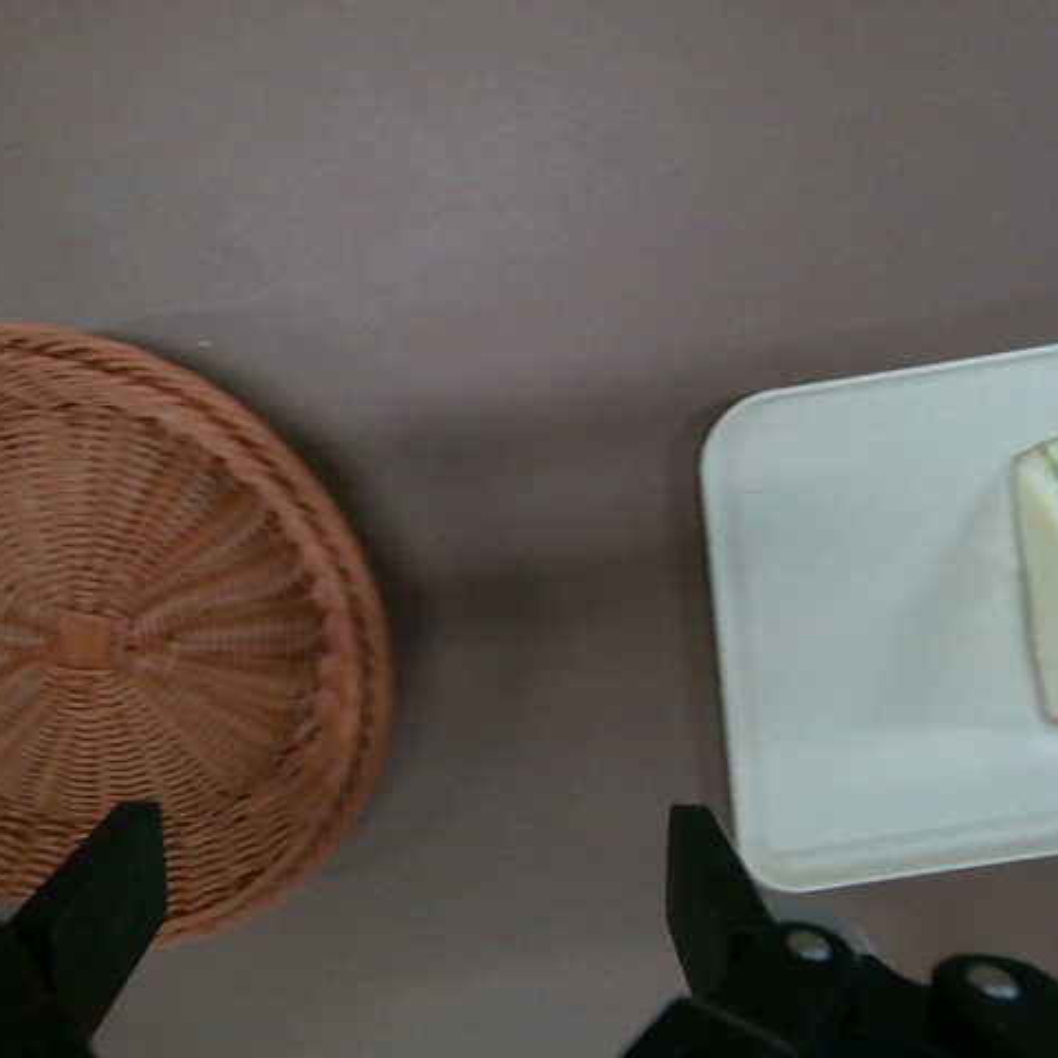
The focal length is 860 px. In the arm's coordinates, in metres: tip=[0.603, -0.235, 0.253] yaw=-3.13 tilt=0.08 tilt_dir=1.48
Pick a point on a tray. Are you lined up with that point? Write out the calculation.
Tray: at (856, 664)
Going straight down, the gripper lands at: (461, 524)
Offset right in the image ~ 0.194 m
Offset up in the image ~ -0.073 m
Image right, in the arm's axes = (cos(yaw), sin(yaw)) = (cos(-3.13), sin(-3.13)) = (-1.000, -0.012)
Image up, in the arm's axes = (-sin(yaw), cos(yaw)) = (0.012, -1.000)
Move = offset right * image right + offset up * image up = 0.194 * (-1.000, -0.012) + (-0.073) * (0.012, -1.000) = (-0.195, 0.071) m
New position = tip + move = (0.603, -0.235) + (-0.195, 0.071) = (0.408, -0.164) m
Length of the move = sqrt((-0.195)**2 + 0.071**2) = 0.208 m
Lined up (within 0.02 m)? 0.208 >= 0.02, so no
